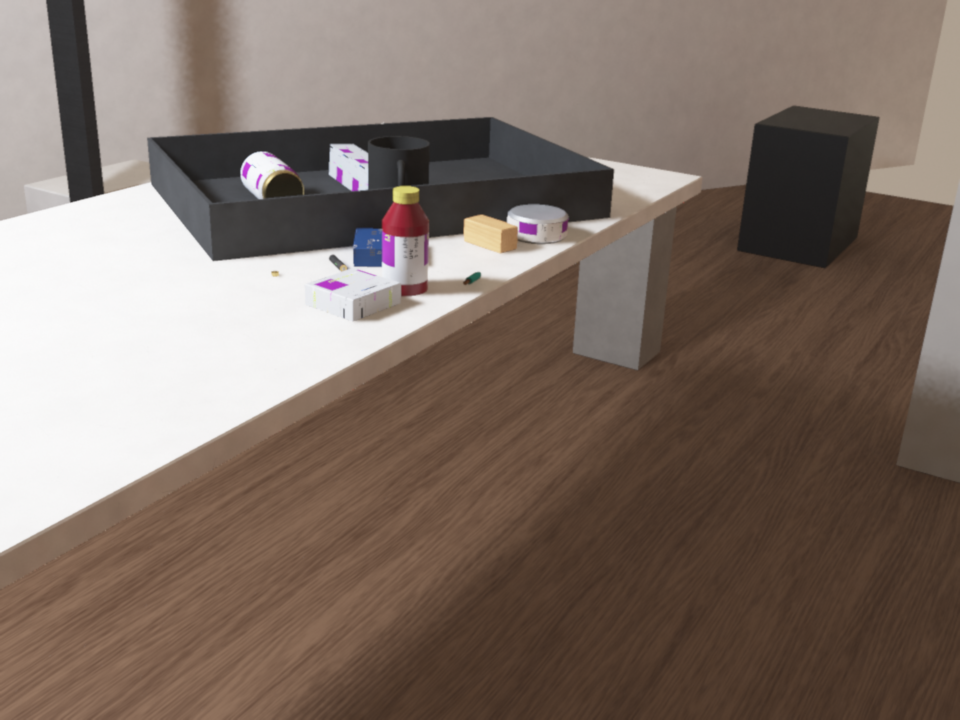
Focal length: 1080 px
As seen in the photo, which lies farther from the camera: the bottle @ column 406, row 242 or the can @ column 539, row 223? Answer: Farther: the can
Order the block @ column 490, row 234 and the box @ column 352, row 294 by distance to the camera: which is closest? Answer: Should be the box.
What's the distance to the point at column 662, row 629 from the camera position? No need to be exact. Answer: 2.2 m from the camera.
